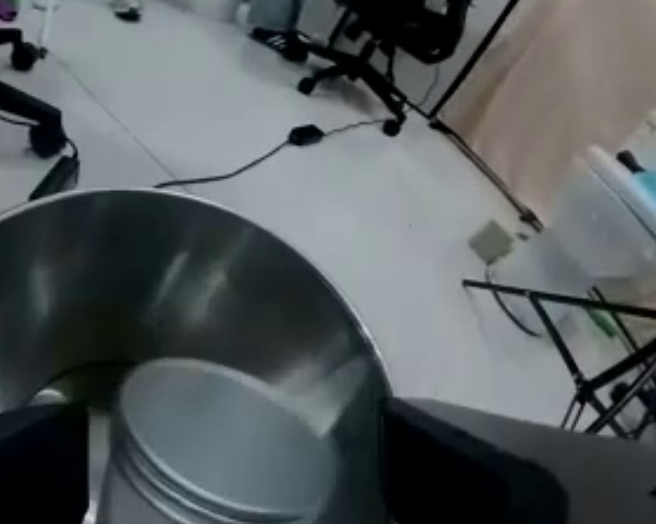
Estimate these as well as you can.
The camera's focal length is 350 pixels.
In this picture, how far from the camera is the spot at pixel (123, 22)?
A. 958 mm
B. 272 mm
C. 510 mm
A
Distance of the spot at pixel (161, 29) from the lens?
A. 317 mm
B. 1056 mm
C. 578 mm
B
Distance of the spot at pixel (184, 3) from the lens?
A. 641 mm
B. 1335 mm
B
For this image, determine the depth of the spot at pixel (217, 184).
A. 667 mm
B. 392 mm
A
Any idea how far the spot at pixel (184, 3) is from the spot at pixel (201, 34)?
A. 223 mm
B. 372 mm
B
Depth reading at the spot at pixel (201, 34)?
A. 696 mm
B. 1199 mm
B
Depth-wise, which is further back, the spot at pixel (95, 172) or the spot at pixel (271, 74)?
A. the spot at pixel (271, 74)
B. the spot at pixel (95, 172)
A
